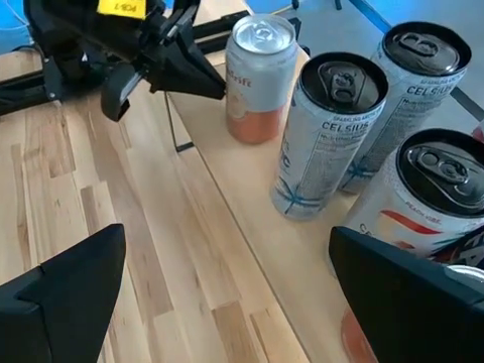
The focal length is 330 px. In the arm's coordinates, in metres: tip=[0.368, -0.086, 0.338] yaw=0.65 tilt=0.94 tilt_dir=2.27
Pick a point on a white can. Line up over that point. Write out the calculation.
White can: pixel (437, 192)
Where the gripper would land: (233, 351)
Error right in the picture: about 0.105 m
Error up in the picture: about 0.042 m
Picture right, in the arm's axes = (cos(yaw), sin(yaw)) = (cos(0.65), sin(0.65)) = (0.796, 0.605)
Picture up, in the arm's axes = (-sin(yaw), cos(yaw)) = (-0.605, 0.796)
Move = error right * picture right + error up * picture up = 0.105 * (0.796, 0.605) + 0.042 * (-0.605, 0.796) = (0.058, 0.097) m
New position = tip + move = (0.368, -0.086) + (0.058, 0.097) = (0.426, 0.011) m
Distance to move = sqrt(0.058^2 + 0.097^2) = 0.113 m
Lined up to begin with (within 0.02 m)? 0.113 >= 0.02, so no
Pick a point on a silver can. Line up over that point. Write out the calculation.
Silver can: pixel (341, 87)
Where the gripper would land: (233, 351)
Error right in the picture: about 0.071 m
Error up in the picture: about 0.117 m
Picture right, in the arm's axes = (cos(yaw), sin(yaw)) = (cos(0.65), sin(0.65)) = (0.796, 0.605)
Picture up, in the arm's axes = (-sin(yaw), cos(yaw)) = (-0.605, 0.796)
Move = error right * picture right + error up * picture up = 0.071 * (0.796, 0.605) + 0.117 * (-0.605, 0.796) = (-0.014, 0.136) m
New position = tip + move = (0.368, -0.086) + (-0.014, 0.136) = (0.354, 0.050) m
Distance to move = sqrt((-0.014)^2 + 0.136^2) = 0.137 m
Lined up to begin with (within 0.02 m)? 0.137 >= 0.02, so no
